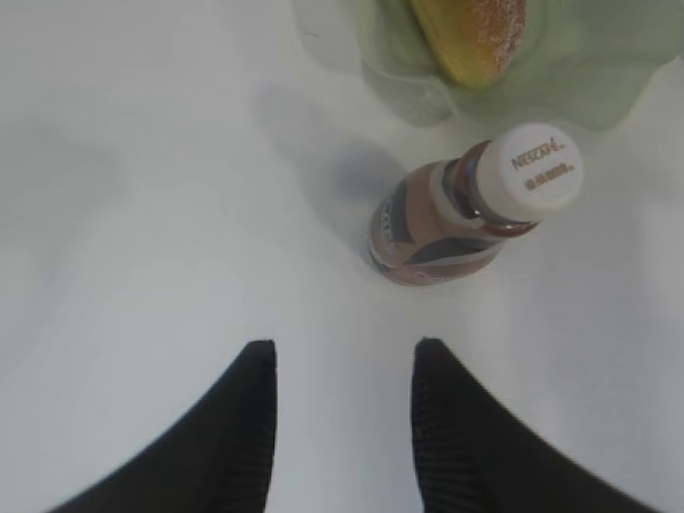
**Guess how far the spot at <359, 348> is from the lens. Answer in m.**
It's 0.340 m away.

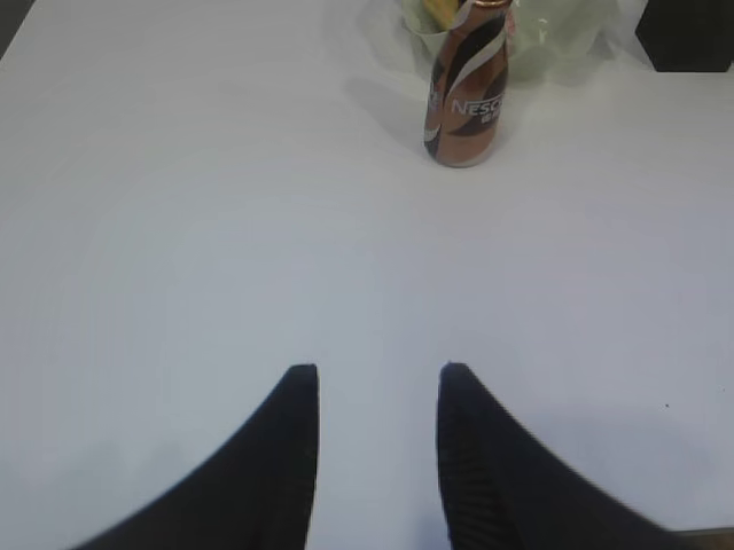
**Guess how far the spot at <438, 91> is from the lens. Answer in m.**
It's 0.437 m away.

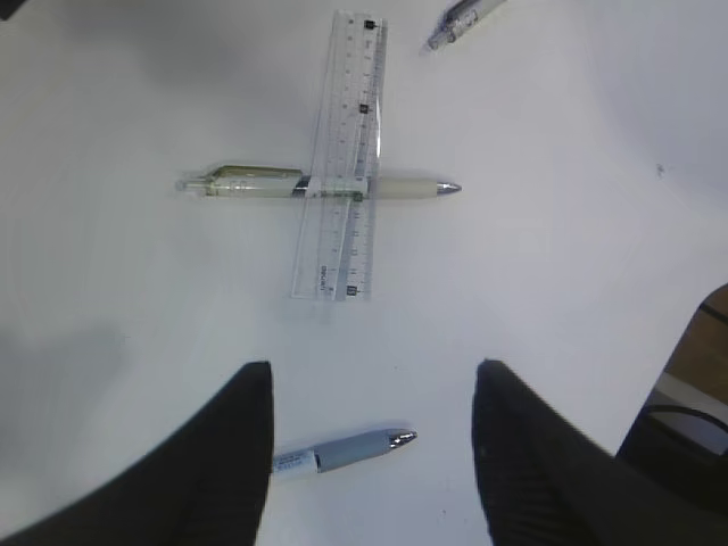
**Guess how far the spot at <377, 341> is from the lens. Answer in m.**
It's 0.305 m away.

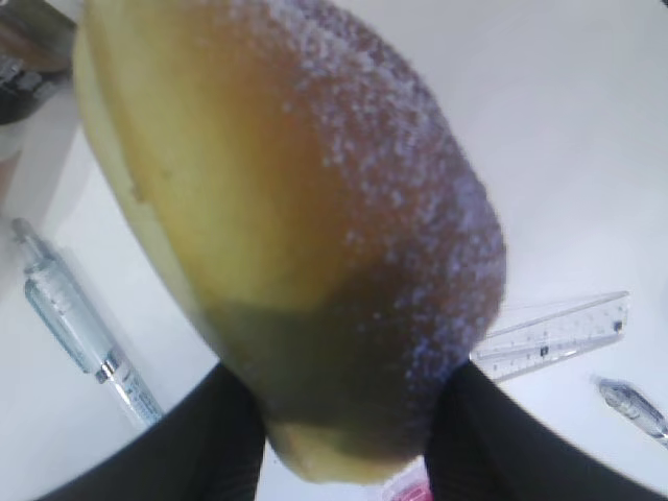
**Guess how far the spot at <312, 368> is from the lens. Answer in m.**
It's 0.083 m away.

